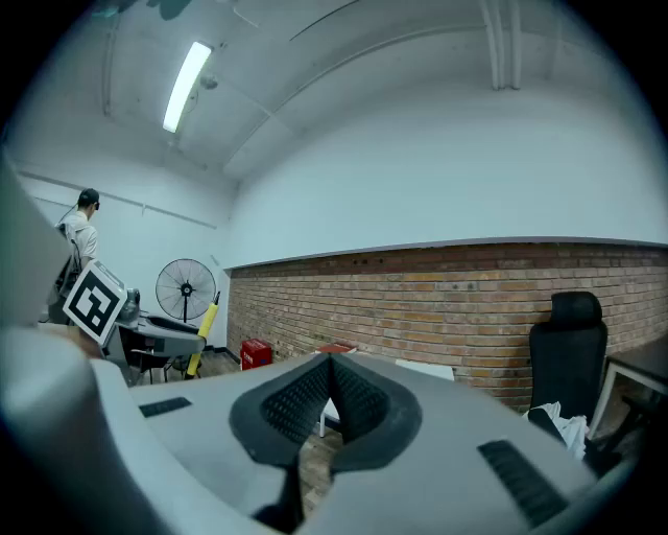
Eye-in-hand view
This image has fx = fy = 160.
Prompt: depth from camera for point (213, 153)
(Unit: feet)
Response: The distance from the camera to point (213, 153) is 5.4 feet.

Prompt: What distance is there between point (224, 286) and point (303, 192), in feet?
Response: Measured point to point, point (224, 286) and point (303, 192) are 6.6 feet apart.

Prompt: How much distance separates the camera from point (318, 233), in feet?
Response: The depth at point (318, 233) is 3.7 feet.

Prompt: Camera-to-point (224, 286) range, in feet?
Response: The distance from the camera to point (224, 286) is 7.3 feet.

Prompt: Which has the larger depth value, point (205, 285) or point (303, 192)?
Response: Comparing how far point (205, 285) and point (303, 192) are from the camera, the farther is point (205, 285).

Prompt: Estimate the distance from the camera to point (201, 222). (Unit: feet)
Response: The range from the camera to point (201, 222) is 6.3 feet.

